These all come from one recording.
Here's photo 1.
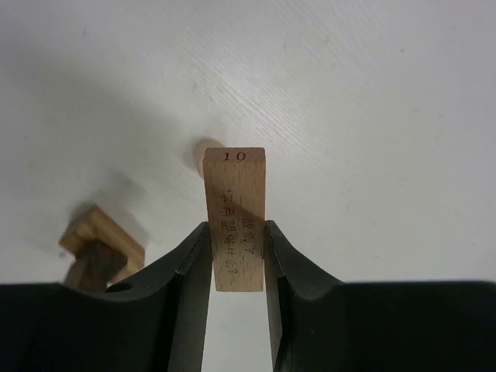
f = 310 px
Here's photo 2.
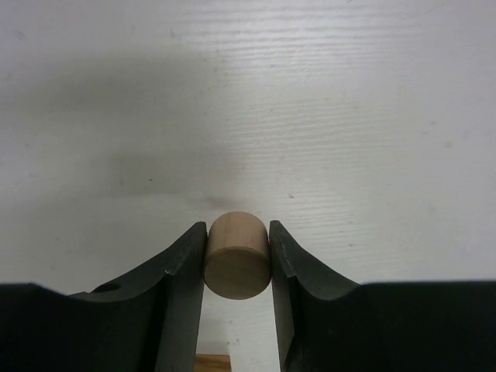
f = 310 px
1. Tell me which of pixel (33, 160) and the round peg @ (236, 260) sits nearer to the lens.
The round peg @ (236, 260)
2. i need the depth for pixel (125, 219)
Approx. 17.3 centimetres
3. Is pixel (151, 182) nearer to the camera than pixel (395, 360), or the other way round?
Pixel (395, 360)
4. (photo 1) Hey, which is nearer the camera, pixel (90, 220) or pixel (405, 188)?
Pixel (90, 220)
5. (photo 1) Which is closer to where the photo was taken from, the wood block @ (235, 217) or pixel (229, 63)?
The wood block @ (235, 217)
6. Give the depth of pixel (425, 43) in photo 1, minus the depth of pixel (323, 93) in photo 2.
11.8 centimetres
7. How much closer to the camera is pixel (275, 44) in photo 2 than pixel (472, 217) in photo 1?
23.2 centimetres
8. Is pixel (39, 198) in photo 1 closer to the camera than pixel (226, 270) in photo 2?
No
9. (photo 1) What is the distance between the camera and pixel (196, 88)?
Approx. 23.9 centimetres
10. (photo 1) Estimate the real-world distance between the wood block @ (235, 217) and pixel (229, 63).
Approx. 15.9 centimetres
